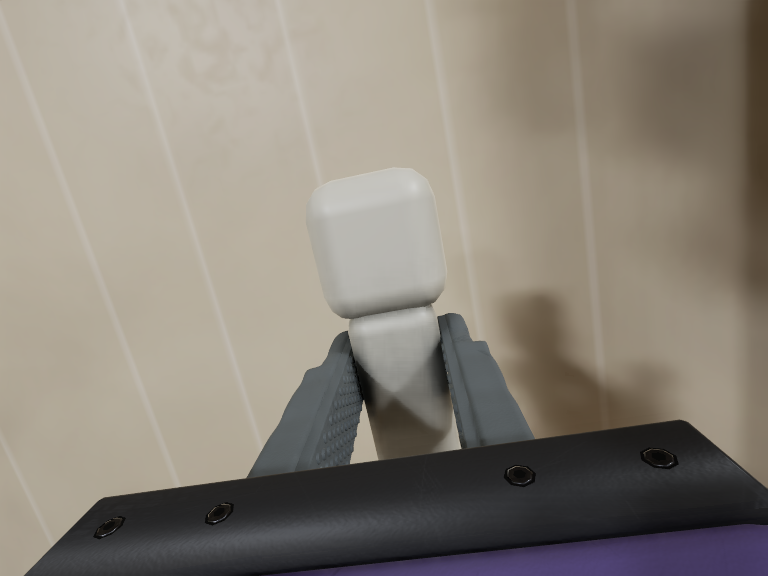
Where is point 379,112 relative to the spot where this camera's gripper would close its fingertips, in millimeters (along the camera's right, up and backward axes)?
(-13, 196, -197)

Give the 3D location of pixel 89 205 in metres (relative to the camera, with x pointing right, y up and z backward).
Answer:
(-0.314, 0.088, -0.420)

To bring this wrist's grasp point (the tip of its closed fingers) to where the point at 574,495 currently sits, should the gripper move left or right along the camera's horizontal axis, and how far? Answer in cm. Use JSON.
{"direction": "right", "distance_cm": 1.9}

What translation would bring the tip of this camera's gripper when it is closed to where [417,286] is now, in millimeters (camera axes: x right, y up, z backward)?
(4, 28, 41)

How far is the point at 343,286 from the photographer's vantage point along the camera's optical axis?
0.144 m

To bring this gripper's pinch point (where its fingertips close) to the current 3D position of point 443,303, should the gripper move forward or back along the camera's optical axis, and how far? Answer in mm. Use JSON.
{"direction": "forward", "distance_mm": 240}

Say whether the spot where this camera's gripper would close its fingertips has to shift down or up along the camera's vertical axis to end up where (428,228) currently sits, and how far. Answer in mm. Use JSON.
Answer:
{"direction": "up", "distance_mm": 48}

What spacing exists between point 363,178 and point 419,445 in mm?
106

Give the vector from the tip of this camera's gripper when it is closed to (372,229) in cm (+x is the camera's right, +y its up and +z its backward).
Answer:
(-1.2, 4.8, 4.6)

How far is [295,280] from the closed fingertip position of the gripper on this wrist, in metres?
0.267

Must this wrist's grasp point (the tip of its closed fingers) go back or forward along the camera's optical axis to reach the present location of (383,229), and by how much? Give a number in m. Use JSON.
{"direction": "back", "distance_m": 0.046}

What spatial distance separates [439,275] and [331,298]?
41 mm

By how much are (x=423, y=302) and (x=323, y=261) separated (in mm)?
40

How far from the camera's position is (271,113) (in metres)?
0.387

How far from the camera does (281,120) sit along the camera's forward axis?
0.388m

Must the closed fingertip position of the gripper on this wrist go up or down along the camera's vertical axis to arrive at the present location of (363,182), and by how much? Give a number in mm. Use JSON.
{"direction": "up", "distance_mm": 64}

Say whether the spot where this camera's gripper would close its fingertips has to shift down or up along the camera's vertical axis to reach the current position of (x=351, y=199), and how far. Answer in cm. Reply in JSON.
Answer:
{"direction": "up", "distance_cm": 5.8}

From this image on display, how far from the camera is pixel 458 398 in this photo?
0.354 feet

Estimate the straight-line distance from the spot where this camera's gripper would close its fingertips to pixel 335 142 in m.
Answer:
0.274

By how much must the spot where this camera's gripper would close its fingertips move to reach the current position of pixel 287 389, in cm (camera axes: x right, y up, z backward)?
(-12.1, -9.1, -27.6)
